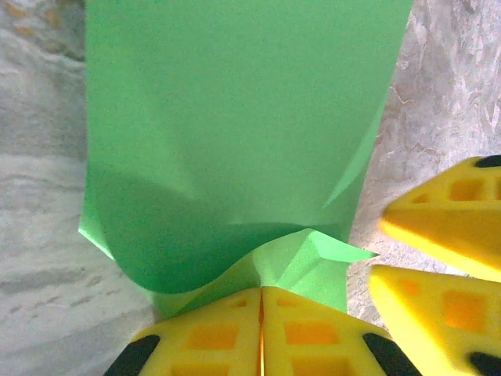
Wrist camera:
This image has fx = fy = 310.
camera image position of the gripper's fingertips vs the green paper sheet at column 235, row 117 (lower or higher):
lower
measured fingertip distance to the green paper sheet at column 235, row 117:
57 millimetres
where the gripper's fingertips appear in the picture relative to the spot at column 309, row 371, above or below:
above
